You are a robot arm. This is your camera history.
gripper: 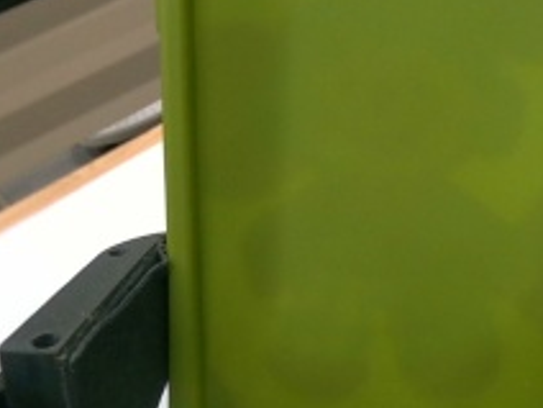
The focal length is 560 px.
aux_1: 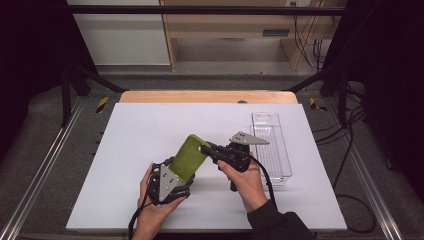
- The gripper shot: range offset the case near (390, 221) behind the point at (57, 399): 2.9 centimeters
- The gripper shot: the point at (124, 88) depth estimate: 145.8 centimeters
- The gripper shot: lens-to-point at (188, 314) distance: 8.9 centimeters
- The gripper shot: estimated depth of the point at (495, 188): 8.9 centimeters
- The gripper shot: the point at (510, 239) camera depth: 8.8 centimeters
